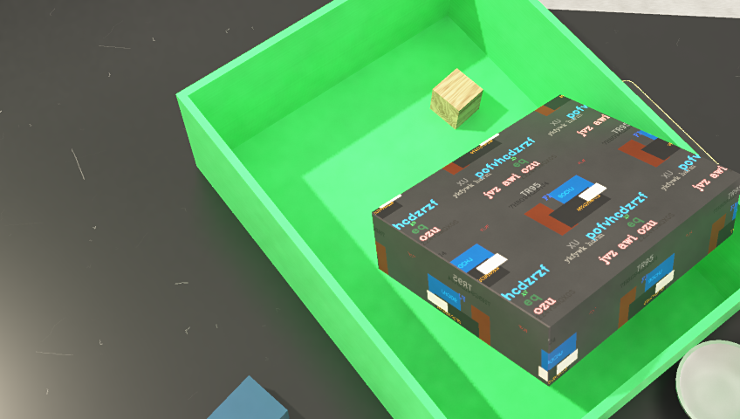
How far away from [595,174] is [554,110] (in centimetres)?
9.4

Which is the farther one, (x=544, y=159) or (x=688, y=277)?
(x=688, y=277)

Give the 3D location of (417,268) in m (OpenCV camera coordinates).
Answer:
(0.035, 0.044, 0.716)

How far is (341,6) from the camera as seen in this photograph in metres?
0.830

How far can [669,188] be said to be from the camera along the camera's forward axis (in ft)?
2.356

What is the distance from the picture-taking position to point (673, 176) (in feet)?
2.389

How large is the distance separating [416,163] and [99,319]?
1.025 feet

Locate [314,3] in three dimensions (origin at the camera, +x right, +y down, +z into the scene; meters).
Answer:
(-0.056, -0.207, 0.976)

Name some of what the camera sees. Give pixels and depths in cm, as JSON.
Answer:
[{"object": "block", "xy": [455, 99], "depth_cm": 88.6}]

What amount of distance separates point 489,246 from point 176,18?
0.448 metres

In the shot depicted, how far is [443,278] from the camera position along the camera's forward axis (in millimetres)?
694

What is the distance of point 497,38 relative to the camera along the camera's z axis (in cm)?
91.3

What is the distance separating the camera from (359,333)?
2.357ft

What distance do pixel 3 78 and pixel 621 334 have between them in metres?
0.620

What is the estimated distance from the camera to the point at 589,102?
84.4 centimetres

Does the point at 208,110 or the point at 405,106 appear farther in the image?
the point at 405,106

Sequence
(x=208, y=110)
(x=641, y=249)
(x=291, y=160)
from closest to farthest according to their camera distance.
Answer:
1. (x=641, y=249)
2. (x=208, y=110)
3. (x=291, y=160)

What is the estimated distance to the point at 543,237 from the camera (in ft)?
2.259
